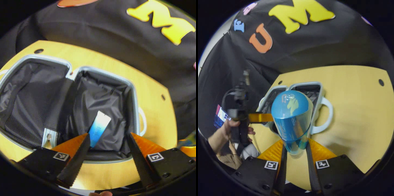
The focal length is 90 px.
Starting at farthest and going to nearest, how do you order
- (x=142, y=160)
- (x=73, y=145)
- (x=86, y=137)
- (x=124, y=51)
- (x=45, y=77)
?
(x=124, y=51) → (x=45, y=77) → (x=86, y=137) → (x=73, y=145) → (x=142, y=160)

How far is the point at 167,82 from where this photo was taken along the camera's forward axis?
0.509 meters

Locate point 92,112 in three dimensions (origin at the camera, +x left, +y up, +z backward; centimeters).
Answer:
(1.8, -5.1, -27.0)

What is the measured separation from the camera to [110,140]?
0.237 m

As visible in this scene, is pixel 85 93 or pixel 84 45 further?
pixel 84 45

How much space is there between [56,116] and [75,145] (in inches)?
4.05

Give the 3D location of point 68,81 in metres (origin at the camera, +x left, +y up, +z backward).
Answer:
(0.082, 0.052, -0.224)

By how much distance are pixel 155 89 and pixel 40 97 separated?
604 mm

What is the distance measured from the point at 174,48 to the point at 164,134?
567 millimetres

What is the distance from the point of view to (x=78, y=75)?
10.44 inches

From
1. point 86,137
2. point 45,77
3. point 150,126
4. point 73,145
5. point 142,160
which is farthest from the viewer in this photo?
point 150,126

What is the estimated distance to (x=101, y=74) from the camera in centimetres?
28.6

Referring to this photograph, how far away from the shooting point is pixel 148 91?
434 millimetres

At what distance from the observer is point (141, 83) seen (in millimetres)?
443

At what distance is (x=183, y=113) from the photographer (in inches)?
22.14

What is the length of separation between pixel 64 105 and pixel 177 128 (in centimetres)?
119.1

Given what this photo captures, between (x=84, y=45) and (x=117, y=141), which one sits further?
(x=84, y=45)

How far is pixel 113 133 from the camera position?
0.821 ft

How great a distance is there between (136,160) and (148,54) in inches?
20.65

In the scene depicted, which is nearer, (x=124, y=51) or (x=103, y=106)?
(x=103, y=106)

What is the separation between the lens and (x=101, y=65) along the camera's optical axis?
0.400 meters

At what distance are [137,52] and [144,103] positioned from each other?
12.77 inches

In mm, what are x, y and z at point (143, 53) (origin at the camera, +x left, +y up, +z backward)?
(-239, 286, -367)
